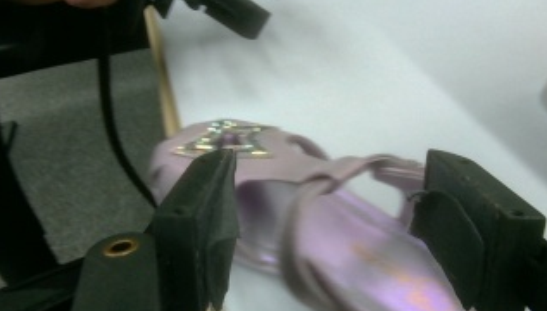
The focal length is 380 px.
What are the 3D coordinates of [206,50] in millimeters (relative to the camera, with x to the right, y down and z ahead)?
(-57, -90, 324)

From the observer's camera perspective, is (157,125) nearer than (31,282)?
No

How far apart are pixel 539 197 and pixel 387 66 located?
0.464ft

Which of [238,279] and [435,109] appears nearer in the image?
[238,279]

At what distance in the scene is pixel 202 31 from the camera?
34.8 centimetres

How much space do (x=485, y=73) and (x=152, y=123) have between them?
3.878ft

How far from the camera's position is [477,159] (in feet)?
0.69

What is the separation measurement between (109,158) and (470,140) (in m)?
1.17

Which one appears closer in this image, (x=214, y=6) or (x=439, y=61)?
(x=214, y=6)

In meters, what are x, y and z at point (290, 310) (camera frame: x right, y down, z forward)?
(0.008, 0.068, 0.165)

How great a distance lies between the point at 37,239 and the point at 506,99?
19.19 inches

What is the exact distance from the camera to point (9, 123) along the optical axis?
54.27 inches

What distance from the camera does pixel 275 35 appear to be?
33.3cm

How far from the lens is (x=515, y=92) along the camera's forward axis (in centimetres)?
24.9

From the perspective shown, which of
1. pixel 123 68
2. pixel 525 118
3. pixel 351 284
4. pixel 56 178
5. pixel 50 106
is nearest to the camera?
pixel 351 284

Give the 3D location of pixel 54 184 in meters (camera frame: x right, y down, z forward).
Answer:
(-0.654, 0.085, 1.159)

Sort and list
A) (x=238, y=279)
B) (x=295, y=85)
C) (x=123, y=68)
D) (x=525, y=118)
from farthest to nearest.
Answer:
(x=123, y=68) → (x=295, y=85) → (x=525, y=118) → (x=238, y=279)

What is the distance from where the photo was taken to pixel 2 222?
1.315 feet

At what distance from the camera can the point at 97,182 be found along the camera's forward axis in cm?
114.3

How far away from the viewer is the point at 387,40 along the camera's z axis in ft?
1.02

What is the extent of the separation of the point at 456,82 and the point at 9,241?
46.6 centimetres

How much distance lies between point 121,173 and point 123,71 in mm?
561

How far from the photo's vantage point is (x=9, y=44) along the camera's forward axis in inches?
10.58
